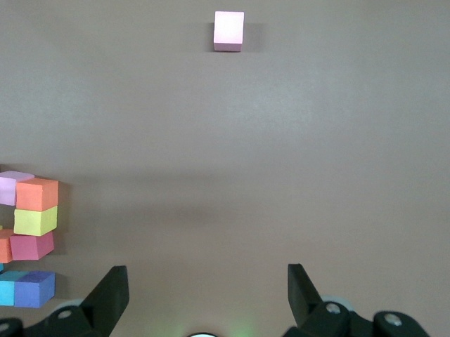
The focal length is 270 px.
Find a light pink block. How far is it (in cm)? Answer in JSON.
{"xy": [228, 22], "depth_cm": 54.6}
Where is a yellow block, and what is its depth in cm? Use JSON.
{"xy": [30, 222], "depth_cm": 61.6}
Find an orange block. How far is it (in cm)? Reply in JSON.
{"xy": [36, 193], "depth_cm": 60.5}
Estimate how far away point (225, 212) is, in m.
0.67
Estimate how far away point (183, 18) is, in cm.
60.6
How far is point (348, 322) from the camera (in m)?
0.10
